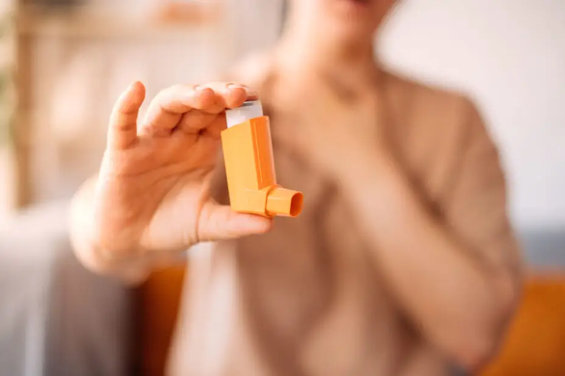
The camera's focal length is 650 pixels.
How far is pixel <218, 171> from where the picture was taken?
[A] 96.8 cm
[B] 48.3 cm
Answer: B
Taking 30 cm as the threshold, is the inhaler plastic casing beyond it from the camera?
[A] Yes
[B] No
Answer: A
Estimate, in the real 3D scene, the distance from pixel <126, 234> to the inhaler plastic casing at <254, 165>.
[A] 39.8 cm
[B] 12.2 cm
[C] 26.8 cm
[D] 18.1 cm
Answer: B
